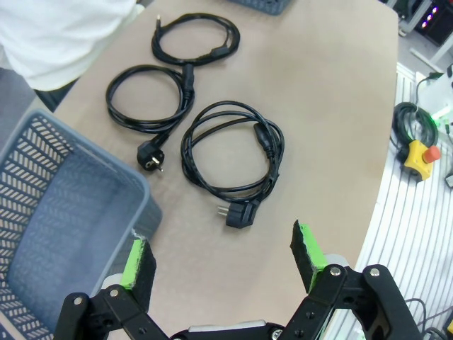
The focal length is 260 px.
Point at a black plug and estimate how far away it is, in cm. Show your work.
Pixel: (239, 214)
Edges: (238, 202), (241, 228)
Size in pixels = sqrt((241 - 238)**2 + (228 - 202)**2) = 26 px
Actual size ~ 3.4 cm
Depth = focal length * actual size / size in pixels = 260 * 3.4 / 26 = 34.0 cm
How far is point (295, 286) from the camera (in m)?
0.340
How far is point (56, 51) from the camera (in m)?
0.397
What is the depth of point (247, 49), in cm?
46.6
